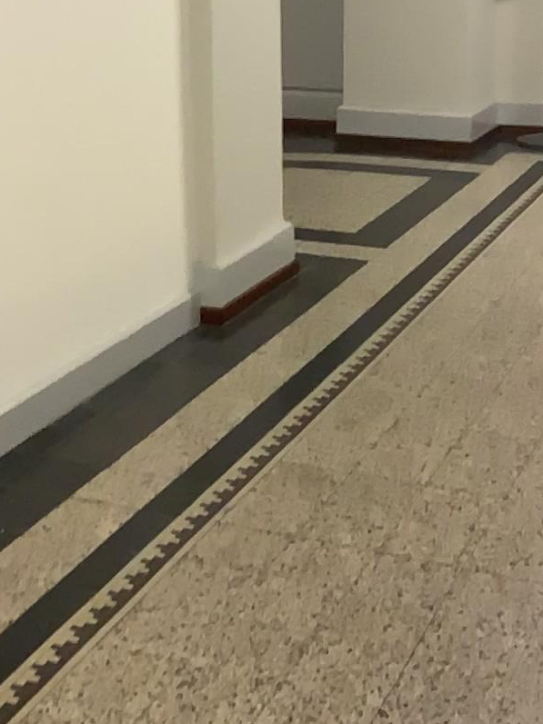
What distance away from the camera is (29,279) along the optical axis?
13.4 ft

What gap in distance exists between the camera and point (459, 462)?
389cm

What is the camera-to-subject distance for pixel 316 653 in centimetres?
302

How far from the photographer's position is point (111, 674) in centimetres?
294

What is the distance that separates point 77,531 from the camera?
3497mm

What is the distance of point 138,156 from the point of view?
4.67 meters

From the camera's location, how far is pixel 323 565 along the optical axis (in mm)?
3365

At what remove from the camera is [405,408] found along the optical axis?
4.26 m

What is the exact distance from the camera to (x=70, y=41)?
4.13 meters
